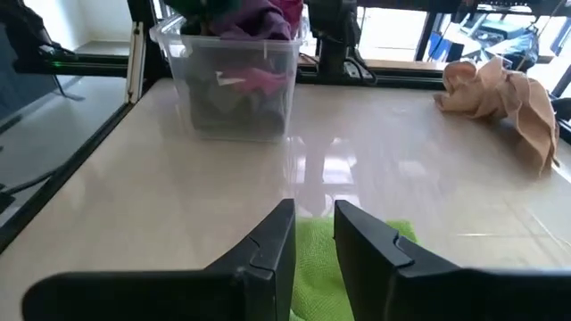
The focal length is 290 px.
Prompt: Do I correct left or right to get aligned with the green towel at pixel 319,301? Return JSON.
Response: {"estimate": "right"}

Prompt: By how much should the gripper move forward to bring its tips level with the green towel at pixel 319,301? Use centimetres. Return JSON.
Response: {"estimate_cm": 8.4}

